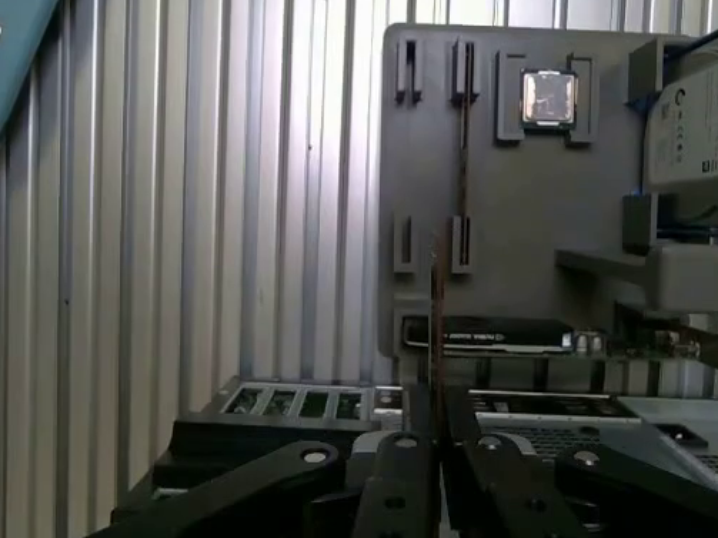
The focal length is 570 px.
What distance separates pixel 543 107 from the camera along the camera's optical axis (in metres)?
0.342

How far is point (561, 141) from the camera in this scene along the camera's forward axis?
0.354 metres

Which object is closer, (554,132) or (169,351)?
(554,132)

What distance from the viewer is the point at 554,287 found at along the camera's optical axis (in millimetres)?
364

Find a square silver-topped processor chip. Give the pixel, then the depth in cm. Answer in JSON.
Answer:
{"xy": [548, 99], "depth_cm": 34.1}

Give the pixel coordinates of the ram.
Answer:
[434, 314]

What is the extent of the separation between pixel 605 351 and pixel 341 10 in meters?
0.263

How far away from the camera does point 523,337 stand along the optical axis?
29.6 centimetres

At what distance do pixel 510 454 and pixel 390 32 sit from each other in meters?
0.309

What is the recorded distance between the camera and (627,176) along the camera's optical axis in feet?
1.166

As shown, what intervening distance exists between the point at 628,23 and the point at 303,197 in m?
0.244

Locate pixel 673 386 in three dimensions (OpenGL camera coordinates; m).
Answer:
(0.216, -0.081, -0.376)

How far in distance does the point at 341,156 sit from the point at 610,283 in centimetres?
19.6

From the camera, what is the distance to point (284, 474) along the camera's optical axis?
101 millimetres

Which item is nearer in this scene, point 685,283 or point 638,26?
point 685,283

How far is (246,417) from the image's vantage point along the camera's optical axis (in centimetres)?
25.3

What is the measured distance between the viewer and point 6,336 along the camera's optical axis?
0.382 metres

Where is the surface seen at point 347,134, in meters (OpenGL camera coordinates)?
(-0.007, 0.087, -0.366)
